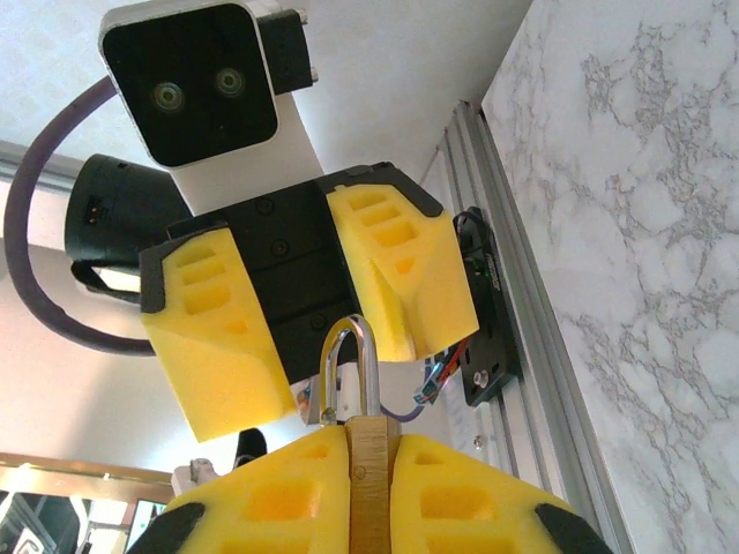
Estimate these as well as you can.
Give an estimate of the distance between the spot at x=42, y=54 and the spot at x=281, y=68.
(a) 0.294 metres
(b) 0.613 metres
b
Roughly how far is the spot at x=423, y=172 from the spot at x=267, y=106 in the actual scene?
(a) 0.291 metres
(b) 1.124 metres
(c) 0.572 metres
c
Please verify whether the lens is less than 0.07 metres from the spot at x=281, y=68.
(a) No
(b) Yes
a
What distance is the spot at x=42, y=54 from the camera at?
(a) 1.324 metres
(b) 0.569 metres
(c) 0.868 metres
b
Give the depth of the spot at x=52, y=223 relative to the camera.
(a) 1.971 metres
(b) 0.916 metres
a
which one closer to camera, the spot at x=46, y=434 or the spot at x=170, y=135?
(a) the spot at x=170, y=135
(b) the spot at x=46, y=434
a
